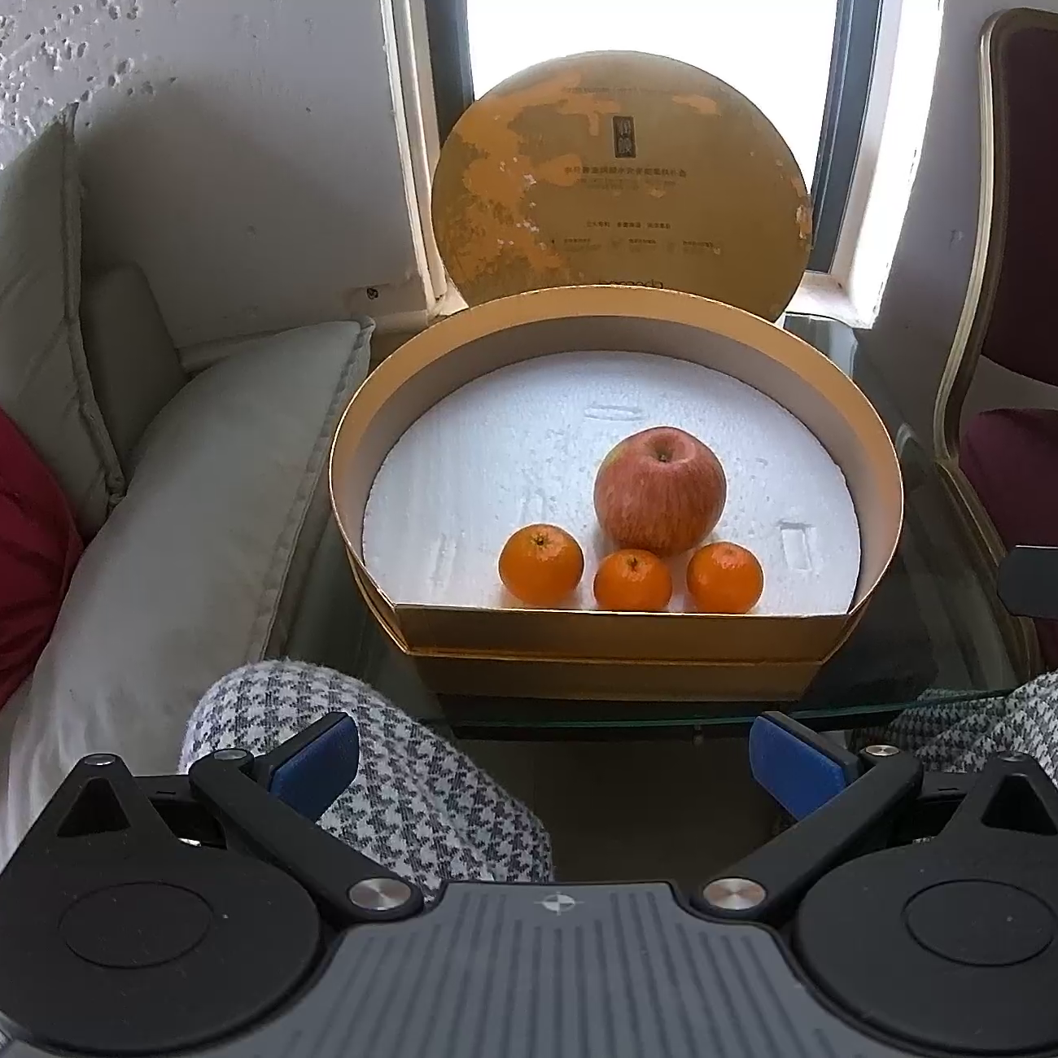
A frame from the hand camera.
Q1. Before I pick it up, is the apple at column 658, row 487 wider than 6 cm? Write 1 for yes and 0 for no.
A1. 1

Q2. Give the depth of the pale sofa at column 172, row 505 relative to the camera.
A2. Its depth is about 0.416 m.

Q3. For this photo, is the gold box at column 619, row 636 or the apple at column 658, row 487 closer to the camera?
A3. The gold box, by the look of it.

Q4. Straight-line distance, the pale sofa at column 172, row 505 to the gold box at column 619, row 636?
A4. About 0.372 m, straight-line.

